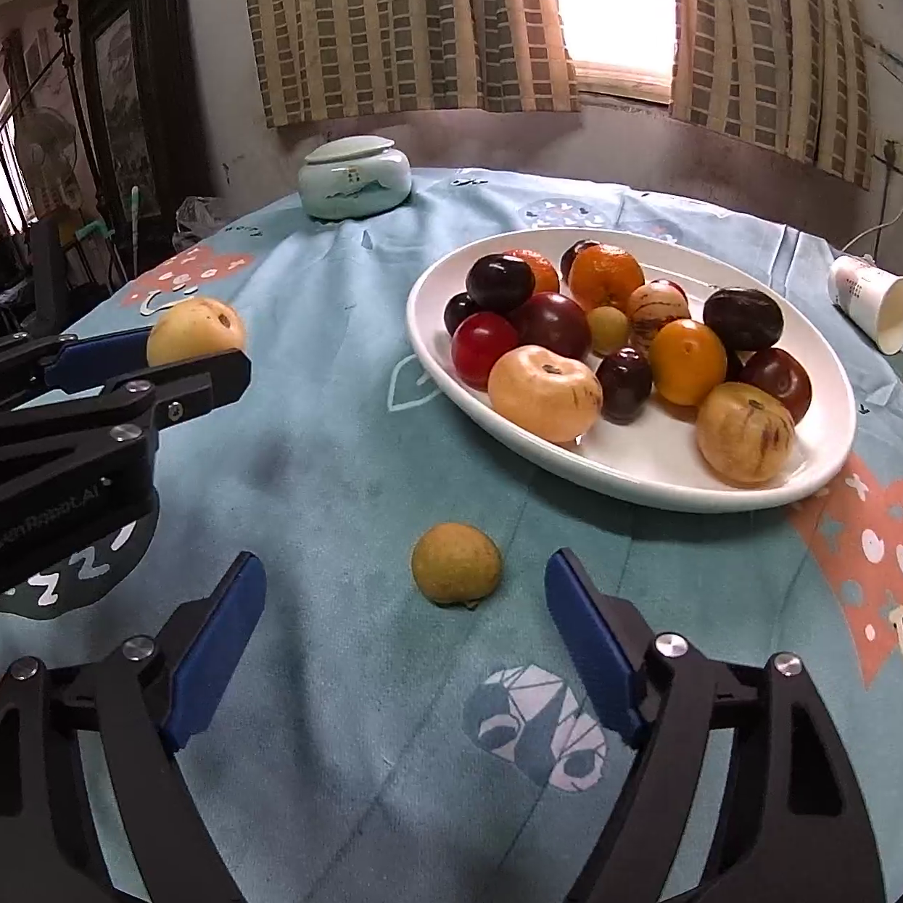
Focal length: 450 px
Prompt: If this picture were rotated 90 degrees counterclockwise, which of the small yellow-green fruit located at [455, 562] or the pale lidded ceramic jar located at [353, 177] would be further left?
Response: the pale lidded ceramic jar

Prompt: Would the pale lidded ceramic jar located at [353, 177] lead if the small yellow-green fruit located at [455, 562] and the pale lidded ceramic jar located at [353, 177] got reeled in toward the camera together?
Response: no

